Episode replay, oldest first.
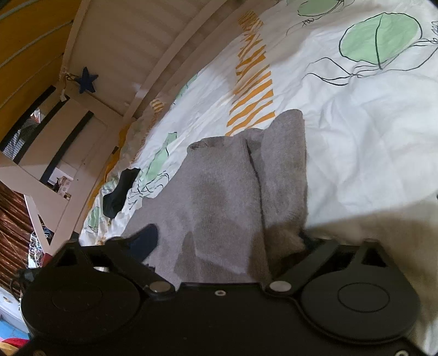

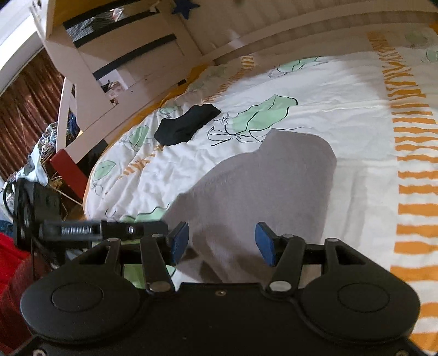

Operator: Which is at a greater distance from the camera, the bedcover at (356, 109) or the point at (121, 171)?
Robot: point at (121, 171)
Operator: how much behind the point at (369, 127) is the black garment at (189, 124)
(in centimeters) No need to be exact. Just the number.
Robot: 41
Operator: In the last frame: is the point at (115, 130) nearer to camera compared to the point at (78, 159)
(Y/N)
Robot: N.
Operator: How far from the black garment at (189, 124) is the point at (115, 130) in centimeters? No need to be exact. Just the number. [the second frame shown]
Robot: 62
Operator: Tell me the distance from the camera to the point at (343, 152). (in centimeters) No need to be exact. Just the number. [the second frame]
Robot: 28
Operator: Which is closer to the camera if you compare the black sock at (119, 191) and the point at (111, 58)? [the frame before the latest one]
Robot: black sock at (119, 191)
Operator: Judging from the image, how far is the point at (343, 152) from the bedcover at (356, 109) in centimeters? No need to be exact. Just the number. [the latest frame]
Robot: 15
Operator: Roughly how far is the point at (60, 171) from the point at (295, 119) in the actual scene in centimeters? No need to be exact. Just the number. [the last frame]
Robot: 108
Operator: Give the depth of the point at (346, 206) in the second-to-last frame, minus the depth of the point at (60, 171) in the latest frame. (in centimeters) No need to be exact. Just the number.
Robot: -72
